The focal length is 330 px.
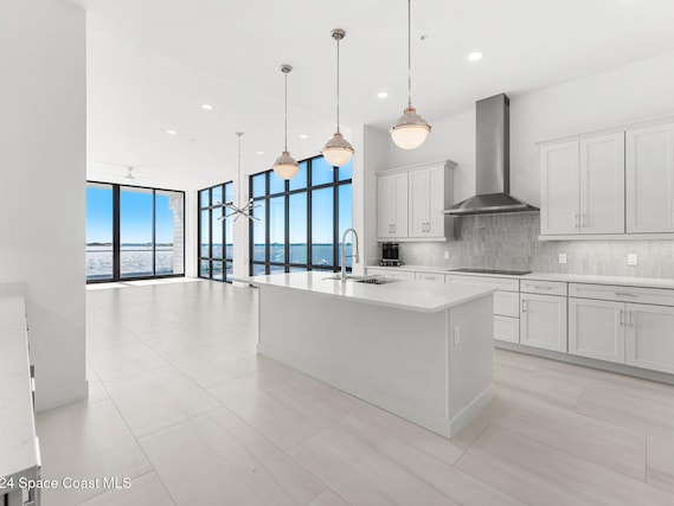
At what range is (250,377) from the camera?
121 inches

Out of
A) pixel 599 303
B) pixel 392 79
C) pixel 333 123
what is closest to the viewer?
pixel 599 303

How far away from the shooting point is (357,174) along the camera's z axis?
17.3 feet

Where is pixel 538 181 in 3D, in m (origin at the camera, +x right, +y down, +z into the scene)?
(2.49, -0.88, 3.98)

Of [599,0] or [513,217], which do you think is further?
[513,217]

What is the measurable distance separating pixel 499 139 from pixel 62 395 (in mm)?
5059

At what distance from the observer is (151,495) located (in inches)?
65.6

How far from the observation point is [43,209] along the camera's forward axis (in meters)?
2.50

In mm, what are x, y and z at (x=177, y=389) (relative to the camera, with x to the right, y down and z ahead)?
(-1342, 1148, 2846)

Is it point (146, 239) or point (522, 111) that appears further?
point (146, 239)

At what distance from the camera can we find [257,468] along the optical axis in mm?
1848

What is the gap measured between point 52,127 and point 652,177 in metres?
5.11

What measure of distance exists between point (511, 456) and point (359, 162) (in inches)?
169

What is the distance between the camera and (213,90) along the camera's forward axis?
4.20 meters

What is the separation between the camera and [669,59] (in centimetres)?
313

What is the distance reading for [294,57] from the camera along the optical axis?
3.35 m

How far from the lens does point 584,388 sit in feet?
9.04

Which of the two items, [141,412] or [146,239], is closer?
[141,412]

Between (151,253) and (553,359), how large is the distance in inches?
433

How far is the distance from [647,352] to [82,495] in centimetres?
418

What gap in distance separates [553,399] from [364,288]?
174 cm

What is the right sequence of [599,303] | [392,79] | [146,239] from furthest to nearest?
[146,239]
[392,79]
[599,303]

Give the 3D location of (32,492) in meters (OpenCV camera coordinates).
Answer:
(-0.54, 0.42, 0.61)
